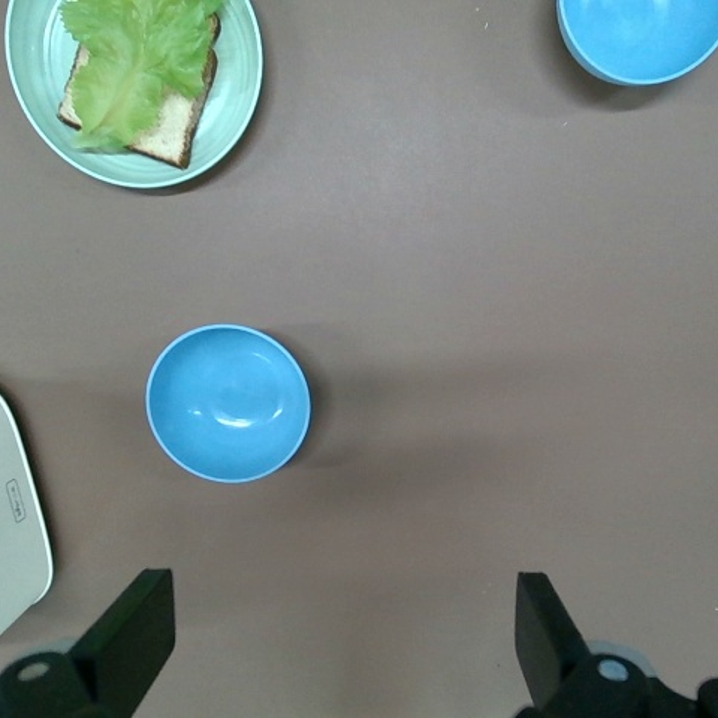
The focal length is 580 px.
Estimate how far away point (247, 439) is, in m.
0.512
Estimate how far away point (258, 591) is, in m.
0.566
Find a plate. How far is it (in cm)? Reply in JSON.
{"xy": [39, 45], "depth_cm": 45.6}
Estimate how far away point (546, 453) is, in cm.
53.8
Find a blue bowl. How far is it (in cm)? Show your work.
Location: (228, 395)
Edges: (147, 403), (310, 403)
Apparent span = 310 − 147 = 163 px
True span ≈ 13.3 cm
Distance from the camera = focal length × true span / apparent span = 580 × 13.3 / 163 = 47.3 cm
